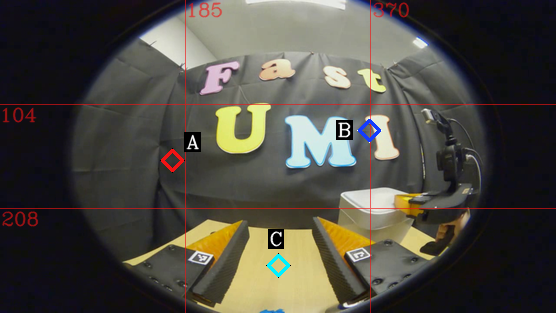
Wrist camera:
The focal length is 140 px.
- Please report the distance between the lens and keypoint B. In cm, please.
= 69.0
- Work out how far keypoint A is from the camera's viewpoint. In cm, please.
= 78.2
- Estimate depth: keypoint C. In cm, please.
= 40.2
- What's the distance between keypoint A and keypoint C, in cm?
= 96.8
